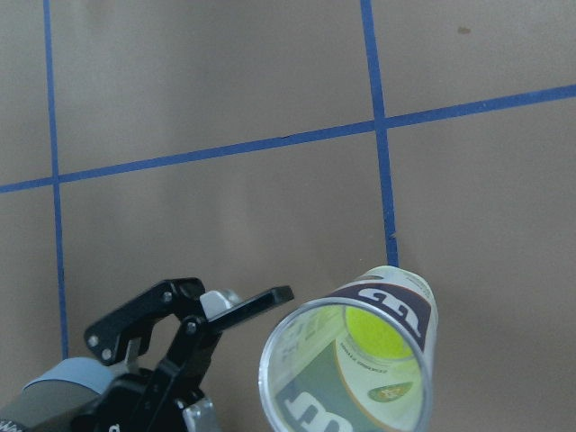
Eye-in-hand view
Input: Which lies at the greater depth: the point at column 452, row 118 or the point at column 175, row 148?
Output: point at column 175, row 148
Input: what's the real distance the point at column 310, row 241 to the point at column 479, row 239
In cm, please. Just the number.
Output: 15.1
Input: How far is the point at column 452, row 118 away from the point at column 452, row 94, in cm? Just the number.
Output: 2.1
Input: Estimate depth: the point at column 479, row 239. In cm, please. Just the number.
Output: 35.5
